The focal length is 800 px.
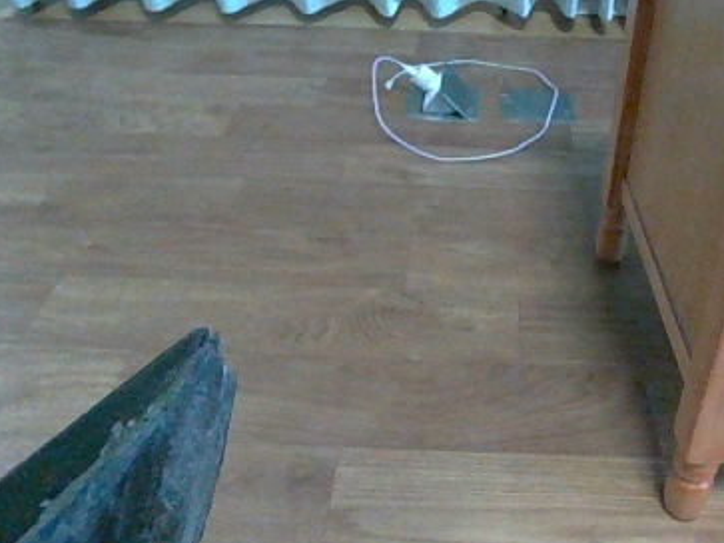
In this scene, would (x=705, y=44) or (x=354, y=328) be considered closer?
(x=705, y=44)

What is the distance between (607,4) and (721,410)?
3.735 ft

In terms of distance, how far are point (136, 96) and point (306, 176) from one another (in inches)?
15.66

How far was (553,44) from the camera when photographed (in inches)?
59.20

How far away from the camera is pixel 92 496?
7.7cm

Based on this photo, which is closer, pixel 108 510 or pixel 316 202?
pixel 108 510

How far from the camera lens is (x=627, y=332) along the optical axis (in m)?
0.879

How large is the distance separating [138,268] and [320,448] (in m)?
0.369

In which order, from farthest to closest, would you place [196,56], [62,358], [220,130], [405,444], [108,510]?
[196,56] → [220,130] → [62,358] → [405,444] → [108,510]

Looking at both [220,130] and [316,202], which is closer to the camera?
[316,202]

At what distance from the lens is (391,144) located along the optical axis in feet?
4.003

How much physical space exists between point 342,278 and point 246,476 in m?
0.291

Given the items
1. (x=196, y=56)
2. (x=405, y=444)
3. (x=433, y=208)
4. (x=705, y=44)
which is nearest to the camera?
(x=705, y=44)

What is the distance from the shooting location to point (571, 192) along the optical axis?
109.8 cm

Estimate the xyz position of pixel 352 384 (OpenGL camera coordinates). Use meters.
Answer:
(-0.008, -0.115, -0.846)

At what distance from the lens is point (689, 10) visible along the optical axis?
59.5cm

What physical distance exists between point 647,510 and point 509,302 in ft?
0.992

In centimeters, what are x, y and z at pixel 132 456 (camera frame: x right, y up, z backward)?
(-2.2, -1.8, -8.3)

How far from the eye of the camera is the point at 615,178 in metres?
0.891

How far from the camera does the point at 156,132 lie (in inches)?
49.99

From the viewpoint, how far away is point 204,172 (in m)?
1.176

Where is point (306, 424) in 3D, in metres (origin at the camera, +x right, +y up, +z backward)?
(-0.052, -0.148, -0.810)

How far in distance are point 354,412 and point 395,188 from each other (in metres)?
0.404
